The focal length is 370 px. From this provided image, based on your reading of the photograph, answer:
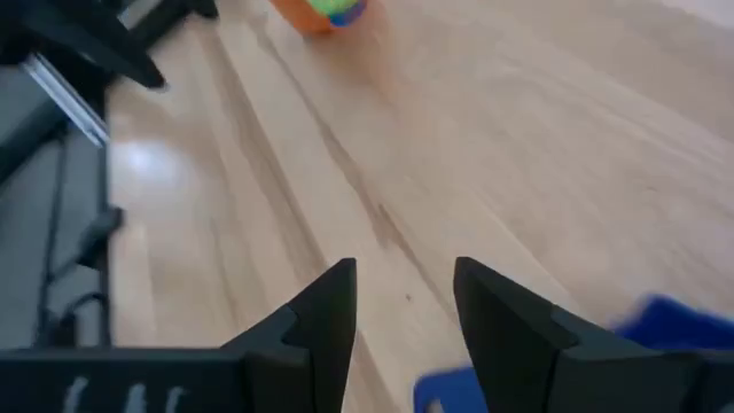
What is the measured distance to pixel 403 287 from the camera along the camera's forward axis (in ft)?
0.647

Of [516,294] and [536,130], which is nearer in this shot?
[516,294]

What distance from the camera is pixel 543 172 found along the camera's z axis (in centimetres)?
19.0

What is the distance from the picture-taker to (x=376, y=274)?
207 millimetres

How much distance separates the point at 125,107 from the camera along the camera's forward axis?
0.476 metres

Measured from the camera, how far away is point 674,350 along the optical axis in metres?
0.135

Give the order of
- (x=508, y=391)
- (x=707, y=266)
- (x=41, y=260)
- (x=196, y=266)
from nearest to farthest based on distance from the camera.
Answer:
(x=508, y=391), (x=707, y=266), (x=196, y=266), (x=41, y=260)

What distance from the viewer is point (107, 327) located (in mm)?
292

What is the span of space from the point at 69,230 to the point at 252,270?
284mm

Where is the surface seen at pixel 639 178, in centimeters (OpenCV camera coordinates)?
(12.4, -1.4, 16.8)

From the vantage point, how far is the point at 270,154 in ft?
0.973

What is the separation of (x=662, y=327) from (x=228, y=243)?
25.4 centimetres

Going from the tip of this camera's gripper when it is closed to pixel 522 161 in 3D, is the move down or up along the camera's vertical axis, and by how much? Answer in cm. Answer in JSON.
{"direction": "up", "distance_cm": 4.4}

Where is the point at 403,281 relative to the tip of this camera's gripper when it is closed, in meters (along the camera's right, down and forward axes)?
(0.008, 0.020, 0.089)

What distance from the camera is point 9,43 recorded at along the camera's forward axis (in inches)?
6.97

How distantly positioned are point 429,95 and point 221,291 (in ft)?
0.638

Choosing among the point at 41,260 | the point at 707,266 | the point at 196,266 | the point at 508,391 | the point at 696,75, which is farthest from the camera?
the point at 41,260

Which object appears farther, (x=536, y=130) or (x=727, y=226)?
(x=536, y=130)

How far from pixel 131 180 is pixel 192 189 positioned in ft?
0.357

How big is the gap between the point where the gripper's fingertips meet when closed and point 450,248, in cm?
9.1

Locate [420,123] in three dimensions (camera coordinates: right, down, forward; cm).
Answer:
(3.4, -5.6, 24.1)

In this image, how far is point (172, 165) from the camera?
35.7cm

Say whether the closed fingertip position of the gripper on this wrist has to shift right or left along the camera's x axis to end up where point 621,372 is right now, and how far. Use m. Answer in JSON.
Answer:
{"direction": "right", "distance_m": 0.020}

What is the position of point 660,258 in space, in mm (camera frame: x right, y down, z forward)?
(121, 20, 152)

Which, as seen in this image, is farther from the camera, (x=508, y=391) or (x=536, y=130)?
(x=536, y=130)

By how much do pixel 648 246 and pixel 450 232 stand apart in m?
0.086
